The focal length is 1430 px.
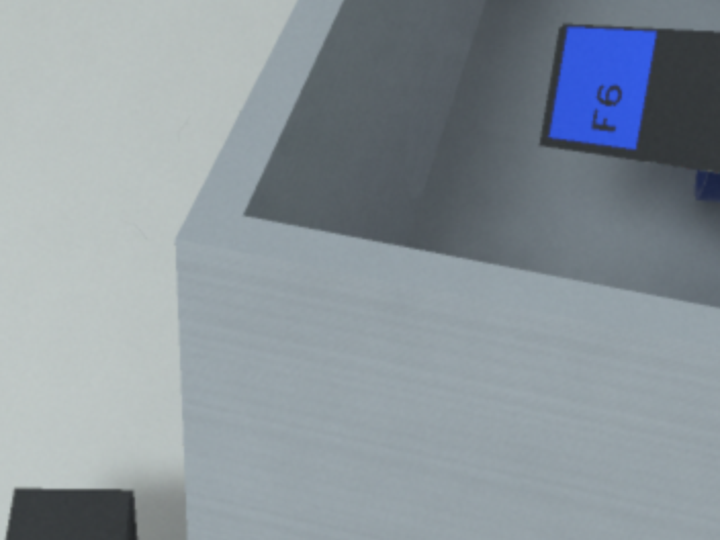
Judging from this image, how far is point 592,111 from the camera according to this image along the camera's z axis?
1.210 ft

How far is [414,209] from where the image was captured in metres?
0.490

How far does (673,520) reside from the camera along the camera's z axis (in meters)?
0.244

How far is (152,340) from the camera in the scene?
0.449 metres

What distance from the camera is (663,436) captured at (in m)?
0.231

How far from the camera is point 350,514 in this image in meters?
0.263
